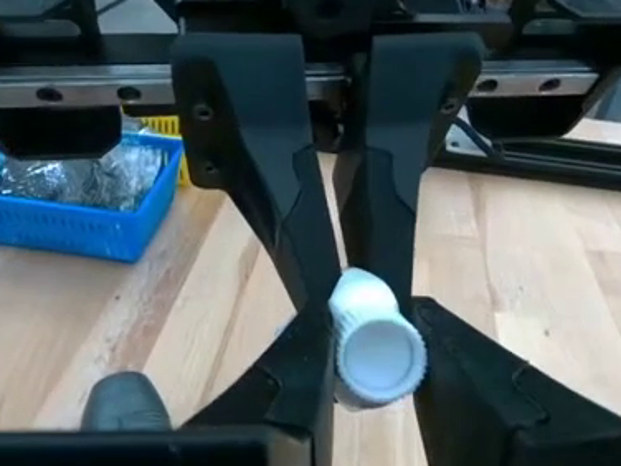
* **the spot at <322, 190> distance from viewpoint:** 12.7 cm.
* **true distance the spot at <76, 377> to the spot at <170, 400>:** 6.2 cm.
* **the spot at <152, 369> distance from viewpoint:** 33.7 cm.
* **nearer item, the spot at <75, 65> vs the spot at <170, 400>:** The spot at <75, 65>.
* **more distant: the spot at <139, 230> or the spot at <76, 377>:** The spot at <139, 230>.
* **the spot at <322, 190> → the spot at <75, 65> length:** 7.3 cm.
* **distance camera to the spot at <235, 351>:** 35.3 cm.
